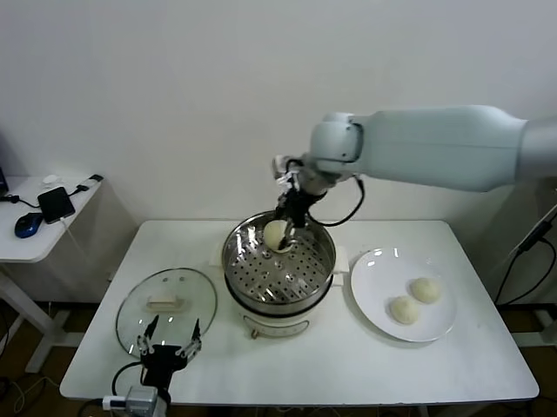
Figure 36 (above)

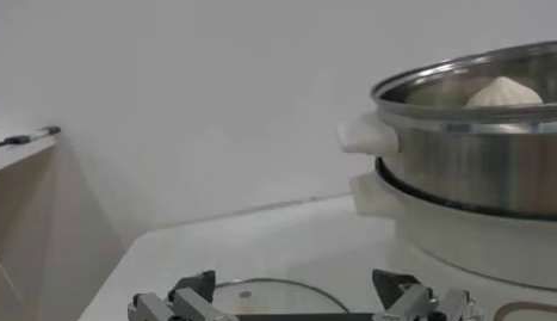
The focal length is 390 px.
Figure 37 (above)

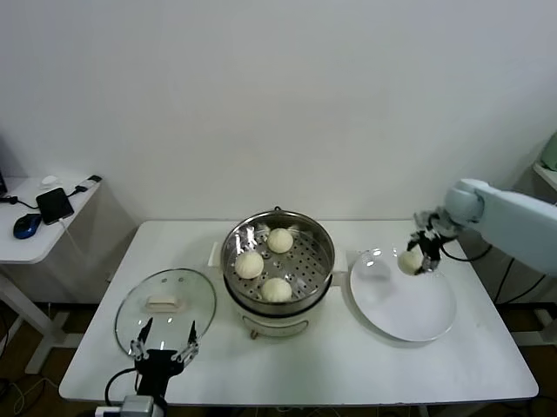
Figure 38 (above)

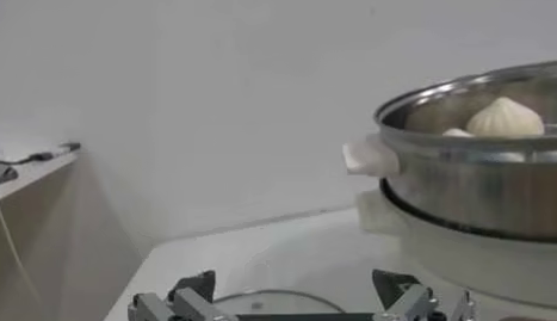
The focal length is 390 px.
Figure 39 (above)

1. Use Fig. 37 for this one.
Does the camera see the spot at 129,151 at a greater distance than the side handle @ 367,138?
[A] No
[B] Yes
B
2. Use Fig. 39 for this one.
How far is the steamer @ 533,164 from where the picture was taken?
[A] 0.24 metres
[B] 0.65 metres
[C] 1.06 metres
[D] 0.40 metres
A
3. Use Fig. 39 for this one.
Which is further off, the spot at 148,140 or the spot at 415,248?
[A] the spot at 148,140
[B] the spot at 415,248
A
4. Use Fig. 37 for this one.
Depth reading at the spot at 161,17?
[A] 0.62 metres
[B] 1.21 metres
A
